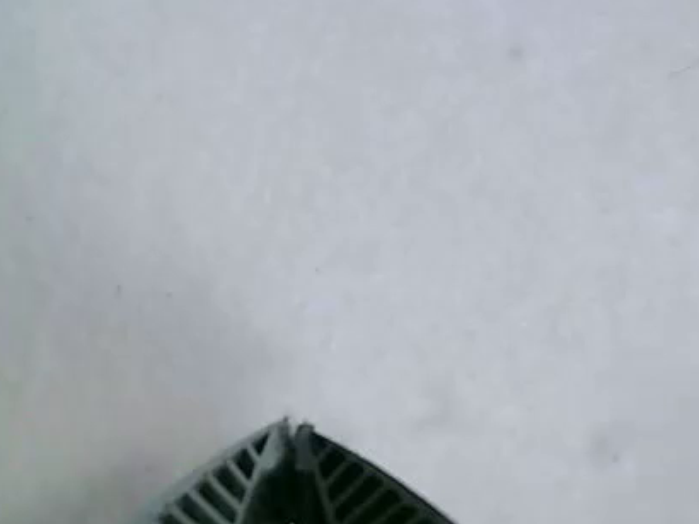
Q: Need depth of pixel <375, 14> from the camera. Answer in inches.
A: 6.5
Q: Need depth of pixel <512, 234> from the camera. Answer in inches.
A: 6.2
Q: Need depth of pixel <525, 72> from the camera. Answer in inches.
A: 6.5
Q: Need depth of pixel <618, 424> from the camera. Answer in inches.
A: 5.9
